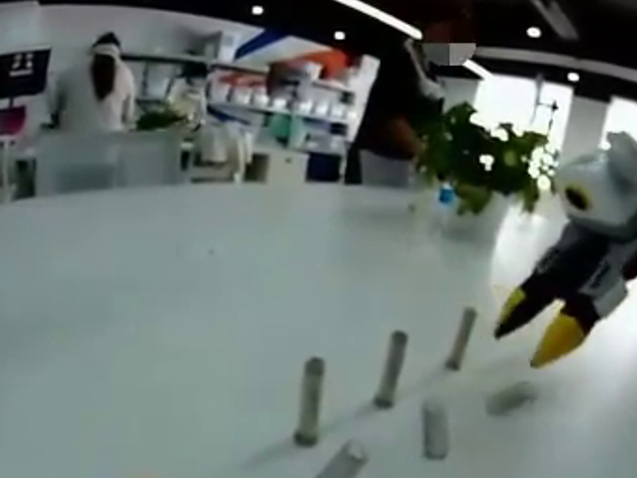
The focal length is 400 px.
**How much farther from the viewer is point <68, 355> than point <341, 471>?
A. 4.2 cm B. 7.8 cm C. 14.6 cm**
B

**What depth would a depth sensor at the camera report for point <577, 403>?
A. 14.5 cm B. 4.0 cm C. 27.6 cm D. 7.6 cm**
C

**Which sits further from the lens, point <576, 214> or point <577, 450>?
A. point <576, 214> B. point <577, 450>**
A

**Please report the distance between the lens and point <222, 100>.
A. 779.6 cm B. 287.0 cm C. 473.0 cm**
C

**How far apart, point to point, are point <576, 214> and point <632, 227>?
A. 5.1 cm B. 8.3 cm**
A

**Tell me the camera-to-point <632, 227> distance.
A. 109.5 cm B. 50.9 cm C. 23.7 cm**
C

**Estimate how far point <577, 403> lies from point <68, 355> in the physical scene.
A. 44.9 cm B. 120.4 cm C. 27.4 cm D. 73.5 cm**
A

